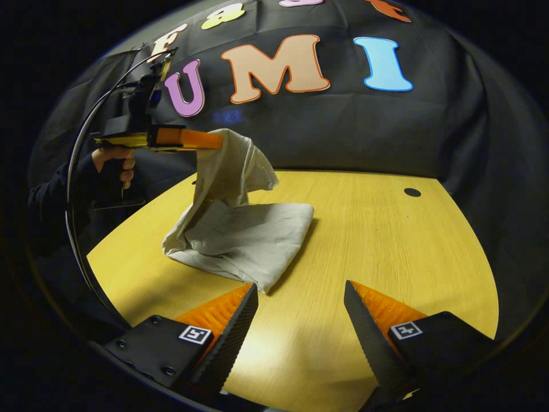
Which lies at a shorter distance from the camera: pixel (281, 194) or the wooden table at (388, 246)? The wooden table at (388, 246)
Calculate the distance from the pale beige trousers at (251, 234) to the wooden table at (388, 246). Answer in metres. 0.268 m
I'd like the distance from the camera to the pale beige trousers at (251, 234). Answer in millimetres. 349 mm
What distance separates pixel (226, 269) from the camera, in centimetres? 30.6 cm
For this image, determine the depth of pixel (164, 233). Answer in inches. 18.7 in
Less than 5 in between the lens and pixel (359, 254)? No
